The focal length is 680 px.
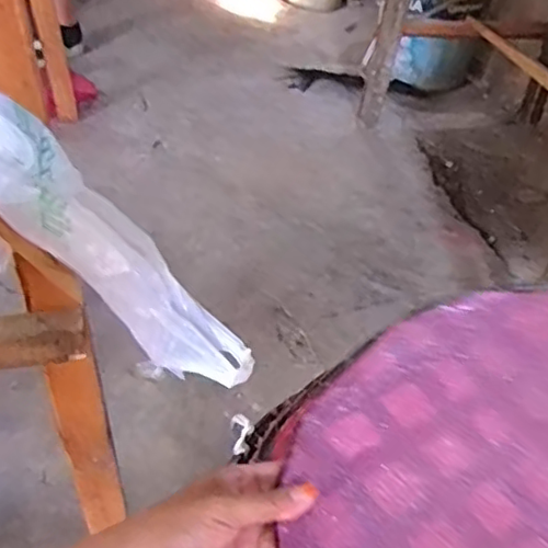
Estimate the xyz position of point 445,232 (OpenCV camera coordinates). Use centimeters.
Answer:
(38.0, -8.6, 153.6)

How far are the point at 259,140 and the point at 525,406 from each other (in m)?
1.350

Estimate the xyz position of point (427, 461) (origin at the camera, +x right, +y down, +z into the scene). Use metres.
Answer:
(0.098, 0.121, 0.426)

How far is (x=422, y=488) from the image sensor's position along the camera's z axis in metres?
0.413

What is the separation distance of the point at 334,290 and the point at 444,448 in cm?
87.5

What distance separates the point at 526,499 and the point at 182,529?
20.9 centimetres

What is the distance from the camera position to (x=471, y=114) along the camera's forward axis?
2.030m

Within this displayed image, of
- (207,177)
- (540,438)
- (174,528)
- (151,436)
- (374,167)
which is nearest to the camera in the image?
(174,528)

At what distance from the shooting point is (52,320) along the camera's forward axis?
1.542ft

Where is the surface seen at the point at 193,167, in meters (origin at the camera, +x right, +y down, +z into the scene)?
(-0.178, -0.230, 1.516)

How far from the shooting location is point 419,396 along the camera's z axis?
1.502 ft

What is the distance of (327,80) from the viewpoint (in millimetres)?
2079

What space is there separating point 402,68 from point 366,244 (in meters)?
0.808

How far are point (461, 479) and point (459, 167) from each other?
1.499m

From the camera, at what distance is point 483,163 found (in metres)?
1.838

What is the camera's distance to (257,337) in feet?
3.747

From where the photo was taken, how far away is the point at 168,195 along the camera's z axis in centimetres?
137.8

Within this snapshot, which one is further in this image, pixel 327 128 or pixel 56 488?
pixel 327 128

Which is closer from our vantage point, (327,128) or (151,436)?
(151,436)

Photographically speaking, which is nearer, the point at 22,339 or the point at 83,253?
the point at 83,253

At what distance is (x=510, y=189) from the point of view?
1.751 m

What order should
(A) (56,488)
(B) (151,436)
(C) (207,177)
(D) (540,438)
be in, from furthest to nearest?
(C) (207,177) → (B) (151,436) → (A) (56,488) → (D) (540,438)

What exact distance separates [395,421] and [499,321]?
0.110 m
